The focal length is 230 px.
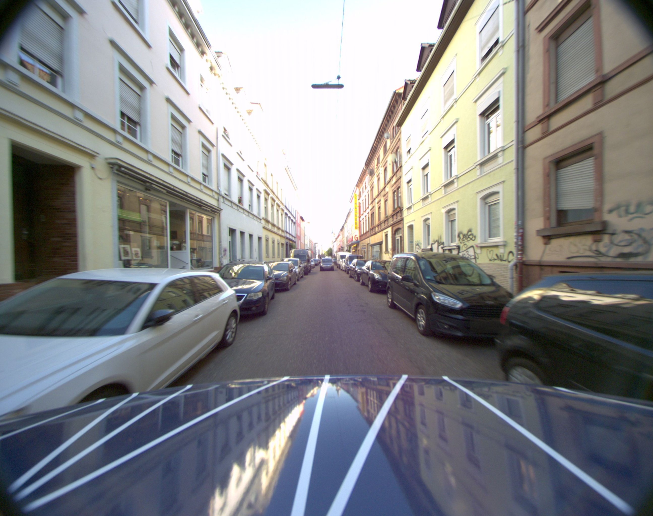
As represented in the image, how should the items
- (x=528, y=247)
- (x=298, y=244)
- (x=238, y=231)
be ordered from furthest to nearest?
1. (x=298, y=244)
2. (x=238, y=231)
3. (x=528, y=247)

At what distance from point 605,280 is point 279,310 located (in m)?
8.20

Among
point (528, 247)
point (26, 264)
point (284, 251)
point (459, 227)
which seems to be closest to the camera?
point (26, 264)

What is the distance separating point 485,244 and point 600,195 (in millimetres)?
3974

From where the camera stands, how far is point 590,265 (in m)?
5.30

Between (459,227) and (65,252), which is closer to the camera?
(65,252)

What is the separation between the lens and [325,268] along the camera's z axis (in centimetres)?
2683

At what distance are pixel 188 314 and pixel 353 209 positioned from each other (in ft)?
158

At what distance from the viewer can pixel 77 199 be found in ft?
17.6

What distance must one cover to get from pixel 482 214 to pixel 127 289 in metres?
10.7

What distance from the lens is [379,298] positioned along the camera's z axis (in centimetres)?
951

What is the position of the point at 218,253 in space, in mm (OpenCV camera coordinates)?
(-5871, -385, 12256)

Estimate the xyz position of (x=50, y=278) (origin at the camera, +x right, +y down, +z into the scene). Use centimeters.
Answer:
(-650, 42, 538)

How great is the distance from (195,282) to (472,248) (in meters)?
10.1

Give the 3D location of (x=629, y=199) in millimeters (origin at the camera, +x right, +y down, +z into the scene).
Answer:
(6028, -1228, 4588)

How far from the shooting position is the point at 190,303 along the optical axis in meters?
3.17

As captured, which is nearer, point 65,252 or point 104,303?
point 104,303

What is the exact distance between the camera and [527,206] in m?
6.89

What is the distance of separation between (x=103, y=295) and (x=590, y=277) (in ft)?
29.2

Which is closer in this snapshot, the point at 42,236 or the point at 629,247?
the point at 629,247

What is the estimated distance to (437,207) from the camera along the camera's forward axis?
12542mm

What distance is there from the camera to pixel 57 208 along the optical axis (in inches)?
211

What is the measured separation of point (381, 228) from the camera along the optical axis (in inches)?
1003
